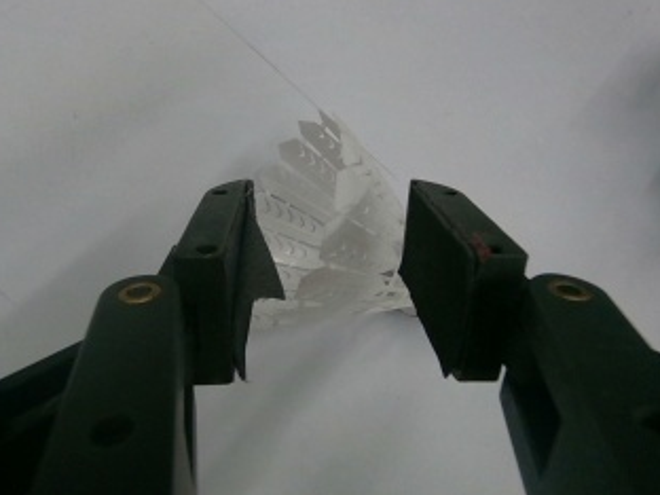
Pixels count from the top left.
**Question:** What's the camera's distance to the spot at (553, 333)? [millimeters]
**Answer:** approx. 69 mm

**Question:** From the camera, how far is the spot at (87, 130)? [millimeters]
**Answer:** approx. 146 mm

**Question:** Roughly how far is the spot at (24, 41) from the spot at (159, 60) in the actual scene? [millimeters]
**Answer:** approx. 43 mm

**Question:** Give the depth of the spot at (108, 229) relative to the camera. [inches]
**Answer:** approx. 5.5 in

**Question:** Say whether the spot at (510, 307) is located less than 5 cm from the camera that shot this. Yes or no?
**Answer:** no

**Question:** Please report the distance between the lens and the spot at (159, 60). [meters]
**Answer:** approx. 0.160 m

